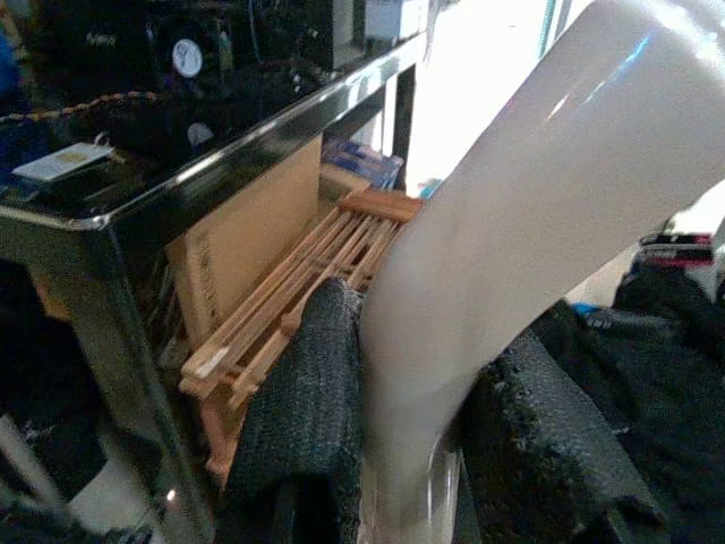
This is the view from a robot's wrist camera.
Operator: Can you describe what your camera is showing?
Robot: Dark textured gripper fingers are around a pale, glossy, bent object, with a black glossy table, a slatted wooden item and cardboard behind it.
Operator: What distance is the point at (281,296) from the camera at? Round it. Say it as you would aloud.
Robot: Seventy-two centimetres.
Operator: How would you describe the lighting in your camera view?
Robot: Uneven, with a blown-out bright background
Operator: closer to camera: the point at (627,278) or the spot seen at (532,227)?
Robot: The spot seen at (532,227).
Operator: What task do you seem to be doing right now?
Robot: I seem to be gripping a pale, smooth, bent object and holding it up.
Operator: camera to the point at (561,382) longer than camera to the point at (376,156)? (yes/no)
Robot: No.
Operator: Please tell me the depth of the point at (365,171) as seen from the camera. Round it. Say it as you would aloud.
Robot: One hundred fourteen centimetres.
